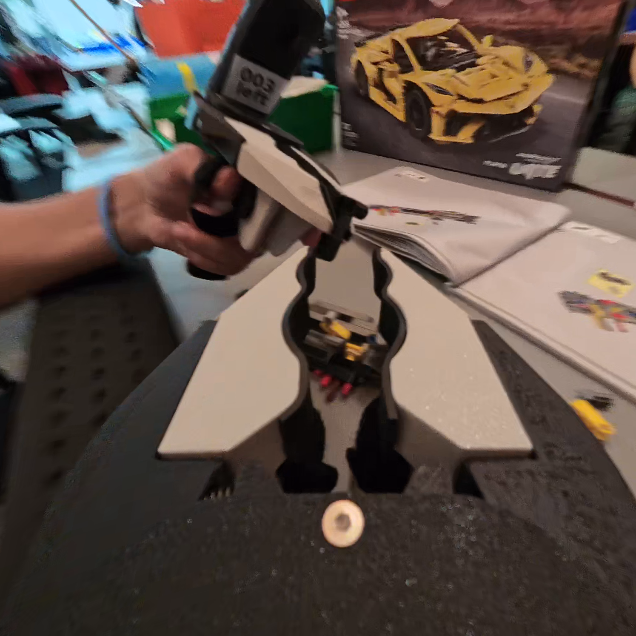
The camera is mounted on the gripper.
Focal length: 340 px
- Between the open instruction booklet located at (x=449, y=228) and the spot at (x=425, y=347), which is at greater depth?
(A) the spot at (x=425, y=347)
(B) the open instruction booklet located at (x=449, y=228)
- B
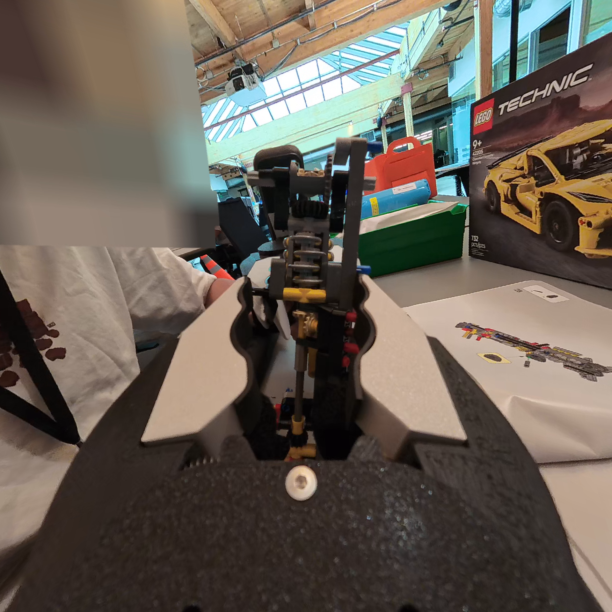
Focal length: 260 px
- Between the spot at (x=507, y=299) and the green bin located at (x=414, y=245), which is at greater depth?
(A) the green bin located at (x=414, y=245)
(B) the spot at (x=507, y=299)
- A
